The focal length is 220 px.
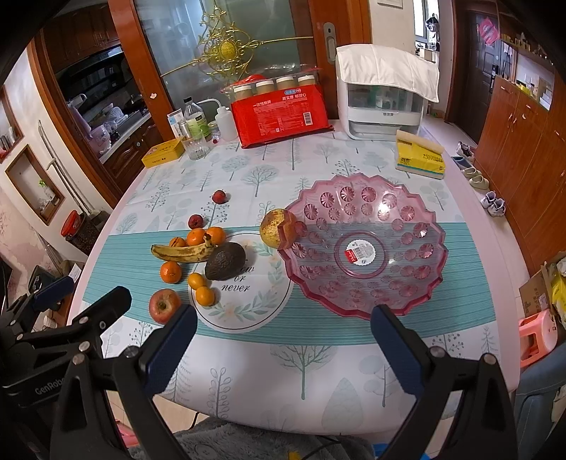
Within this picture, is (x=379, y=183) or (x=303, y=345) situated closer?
(x=303, y=345)

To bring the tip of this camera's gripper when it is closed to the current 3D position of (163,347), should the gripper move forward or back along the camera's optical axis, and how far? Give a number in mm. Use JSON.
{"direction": "back", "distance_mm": 53}

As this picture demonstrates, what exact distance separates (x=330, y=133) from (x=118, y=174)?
151.7 cm

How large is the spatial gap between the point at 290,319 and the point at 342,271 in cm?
11.8

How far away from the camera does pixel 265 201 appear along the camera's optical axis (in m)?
0.482

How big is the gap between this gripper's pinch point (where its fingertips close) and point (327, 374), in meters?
0.214

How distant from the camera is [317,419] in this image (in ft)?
0.748

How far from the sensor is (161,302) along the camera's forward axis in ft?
1.028

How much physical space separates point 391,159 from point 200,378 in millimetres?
668

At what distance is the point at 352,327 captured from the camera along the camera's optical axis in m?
0.300

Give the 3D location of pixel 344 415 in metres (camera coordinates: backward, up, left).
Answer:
(-0.224, -0.243, -0.085)

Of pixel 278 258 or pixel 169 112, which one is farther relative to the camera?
pixel 169 112

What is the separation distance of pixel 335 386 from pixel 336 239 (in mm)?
255

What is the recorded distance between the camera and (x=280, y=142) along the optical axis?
0.630 metres

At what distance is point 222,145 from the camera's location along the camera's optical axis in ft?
2.252

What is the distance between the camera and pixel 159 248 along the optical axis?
365 millimetres

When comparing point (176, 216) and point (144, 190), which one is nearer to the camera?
point (176, 216)

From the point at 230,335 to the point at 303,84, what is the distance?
2.249 ft

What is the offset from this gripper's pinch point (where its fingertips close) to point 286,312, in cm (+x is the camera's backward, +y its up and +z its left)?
(-20.2, -7.4, -0.3)

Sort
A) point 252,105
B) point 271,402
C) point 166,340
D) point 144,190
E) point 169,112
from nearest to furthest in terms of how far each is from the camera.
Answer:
point 166,340 < point 271,402 < point 252,105 < point 144,190 < point 169,112

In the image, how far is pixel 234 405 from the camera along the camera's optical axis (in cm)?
25.3

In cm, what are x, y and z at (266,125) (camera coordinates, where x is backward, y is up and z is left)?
(-57.9, 35.4, 5.1)

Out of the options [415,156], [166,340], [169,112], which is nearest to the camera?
[166,340]

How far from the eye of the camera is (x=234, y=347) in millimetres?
309

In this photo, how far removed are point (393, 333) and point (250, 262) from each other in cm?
33.0

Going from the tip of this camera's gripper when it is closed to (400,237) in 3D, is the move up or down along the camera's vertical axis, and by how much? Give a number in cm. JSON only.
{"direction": "up", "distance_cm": 4.8}

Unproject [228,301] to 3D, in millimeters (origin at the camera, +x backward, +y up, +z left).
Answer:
(-356, -100, 96)
